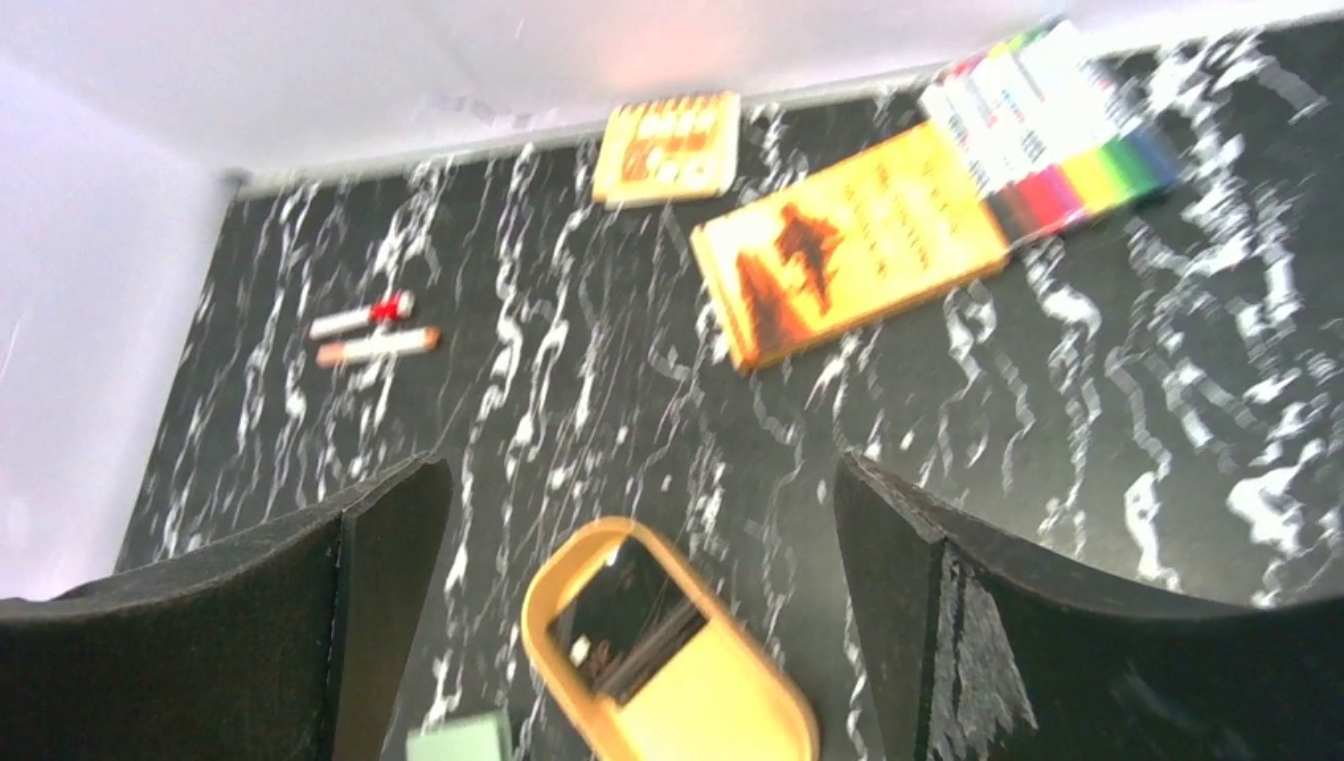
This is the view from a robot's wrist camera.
How wide does the hand have to open to take the dark grey VIP credit card at column 628, row 622? Answer in a sentence.
Answer: I'd estimate 8.0 cm.
How far from the camera would you say the dark grey VIP credit card at column 628, row 622 is? Tell me briefly.
Answer: 41.3 cm from the camera.
